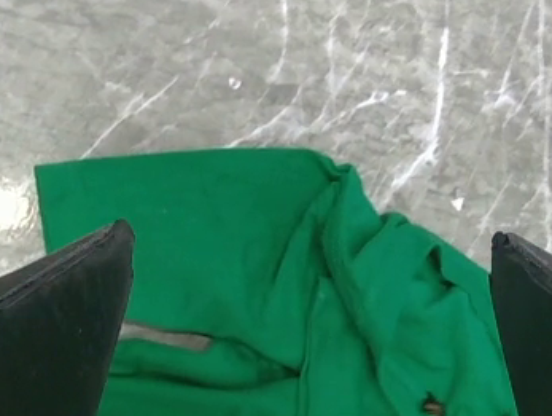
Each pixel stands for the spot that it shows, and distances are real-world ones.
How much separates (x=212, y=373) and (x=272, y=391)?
3.4cm

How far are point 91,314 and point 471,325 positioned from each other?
0.984 ft

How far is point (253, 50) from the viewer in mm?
372

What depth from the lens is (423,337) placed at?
1.221 ft

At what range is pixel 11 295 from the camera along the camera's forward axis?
10.5 cm

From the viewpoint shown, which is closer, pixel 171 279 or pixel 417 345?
pixel 171 279

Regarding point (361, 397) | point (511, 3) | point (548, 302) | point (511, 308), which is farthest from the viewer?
point (511, 3)

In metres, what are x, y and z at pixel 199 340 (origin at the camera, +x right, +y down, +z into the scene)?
(-0.039, 0.069, 0.336)

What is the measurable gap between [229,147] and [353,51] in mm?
110

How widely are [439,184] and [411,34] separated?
0.349 ft

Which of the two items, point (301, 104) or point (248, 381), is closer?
point (248, 381)

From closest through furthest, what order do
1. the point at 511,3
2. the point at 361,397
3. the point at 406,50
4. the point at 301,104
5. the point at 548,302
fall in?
the point at 548,302 < the point at 361,397 < the point at 301,104 < the point at 406,50 < the point at 511,3

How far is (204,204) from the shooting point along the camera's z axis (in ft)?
1.136

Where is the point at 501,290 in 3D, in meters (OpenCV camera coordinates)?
(0.051, 0.019, 0.137)

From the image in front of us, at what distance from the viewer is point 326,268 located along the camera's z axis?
1.161 feet

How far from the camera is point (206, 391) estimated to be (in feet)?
1.065

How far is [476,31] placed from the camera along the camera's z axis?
0.448m

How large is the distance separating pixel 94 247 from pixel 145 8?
0.811 feet

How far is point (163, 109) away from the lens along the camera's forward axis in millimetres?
346

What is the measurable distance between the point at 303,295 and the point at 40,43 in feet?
0.623

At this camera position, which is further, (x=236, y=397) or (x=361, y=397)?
(x=361, y=397)

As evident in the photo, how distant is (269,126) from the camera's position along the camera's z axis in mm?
372

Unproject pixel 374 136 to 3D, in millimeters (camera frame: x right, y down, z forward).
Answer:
(65, -47, 402)
